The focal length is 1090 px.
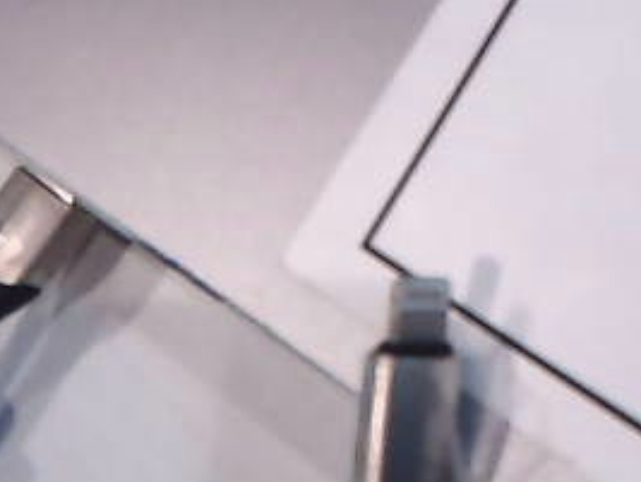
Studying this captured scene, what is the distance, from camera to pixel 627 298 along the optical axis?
0.360 feet

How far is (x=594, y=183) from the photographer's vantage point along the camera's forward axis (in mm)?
114

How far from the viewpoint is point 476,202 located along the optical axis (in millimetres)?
121

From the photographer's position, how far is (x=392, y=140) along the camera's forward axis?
12.8cm

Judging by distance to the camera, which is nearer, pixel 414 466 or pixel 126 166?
pixel 414 466

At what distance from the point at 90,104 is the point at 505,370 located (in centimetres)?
7.0

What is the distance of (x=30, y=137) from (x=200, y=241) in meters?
0.033

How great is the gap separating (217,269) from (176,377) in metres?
0.030

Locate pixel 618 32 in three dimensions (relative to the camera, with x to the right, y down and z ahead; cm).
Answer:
(3.3, -2.3, 11.7)

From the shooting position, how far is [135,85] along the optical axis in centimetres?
14.8

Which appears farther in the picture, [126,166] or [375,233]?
[126,166]

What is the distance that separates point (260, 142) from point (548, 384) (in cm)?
4.8

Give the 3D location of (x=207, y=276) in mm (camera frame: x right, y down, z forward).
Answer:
(-14, 4, 136)

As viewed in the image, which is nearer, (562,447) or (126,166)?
(562,447)

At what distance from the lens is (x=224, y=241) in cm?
13.6

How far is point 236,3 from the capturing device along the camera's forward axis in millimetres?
143

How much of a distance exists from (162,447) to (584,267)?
72 millimetres

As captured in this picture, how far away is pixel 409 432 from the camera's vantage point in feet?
0.350

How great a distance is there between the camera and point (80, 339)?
17.0cm

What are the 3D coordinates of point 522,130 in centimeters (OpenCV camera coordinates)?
(2.2, -1.2, 12.0)
